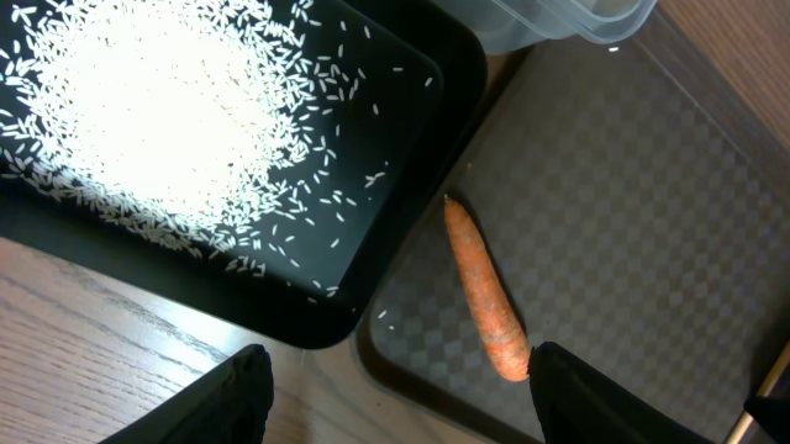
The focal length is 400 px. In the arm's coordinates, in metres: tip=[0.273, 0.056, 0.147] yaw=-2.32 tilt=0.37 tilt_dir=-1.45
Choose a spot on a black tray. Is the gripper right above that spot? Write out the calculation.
Black tray: at (273, 307)
Spot straight below the gripper: (333, 234)
Gap right in the image ≈ -0.037 m
Gap up in the image ≈ -0.040 m
Image right, in the arm's axes = (cos(yaw), sin(yaw)) = (cos(-2.32), sin(-2.32)) = (-0.681, -0.732)
Image up, in the arm's axes = (-sin(yaw), cos(yaw)) = (0.732, -0.681)
Move = gap right × image right + gap up × image up = -0.037 × (-0.681, -0.732) + (-0.040) × (0.732, -0.681) = (-0.004, 0.054) m
New position = tip + move = (0.273, 0.056) + (-0.004, 0.054) = (0.269, 0.110) m
Distance to move = √((-0.004)² + 0.054²) = 0.054 m
Lined up (within 0.02 m)? 0.054 ≥ 0.02, so no
